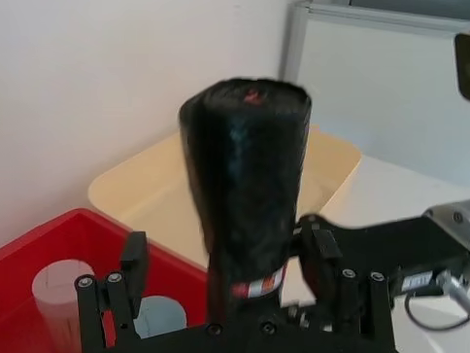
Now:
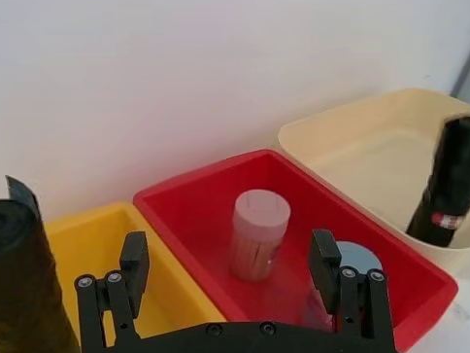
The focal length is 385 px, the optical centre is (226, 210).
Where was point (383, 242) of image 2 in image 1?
[197, 283]
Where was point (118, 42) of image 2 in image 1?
out of view
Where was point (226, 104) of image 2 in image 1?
[24, 170]
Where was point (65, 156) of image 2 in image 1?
out of view
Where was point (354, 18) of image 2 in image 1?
[148, 59]
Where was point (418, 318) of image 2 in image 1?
out of view
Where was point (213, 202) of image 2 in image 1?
[27, 280]
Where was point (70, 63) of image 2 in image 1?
out of view
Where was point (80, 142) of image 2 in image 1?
out of view
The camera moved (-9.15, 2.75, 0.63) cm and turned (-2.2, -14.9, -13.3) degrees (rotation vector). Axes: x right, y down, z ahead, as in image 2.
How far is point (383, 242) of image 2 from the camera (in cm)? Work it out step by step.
In image 1: (197, 283)
Lens distortion: small
With the camera's turn undone = (197, 283) rotated by (2.2, 14.9, 13.3) degrees = (282, 271)
Shift in x = 282 − 383 = -101 px
Pixels from centre = 282 − 226 = 56 px
Depth = (focal length × move right − pixels from centre × move ahead) ÷ shift = (385 × (-9.15) − 56 × 0.63) ÷ (-101) = (-3522.75 − 35.28) ÷ (-101) = -3558.03 ÷ (-101) = 35.2 cm
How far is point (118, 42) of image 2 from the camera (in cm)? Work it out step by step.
In image 1: out of view, so can't triangulate
Depth ≈ 34.0 cm
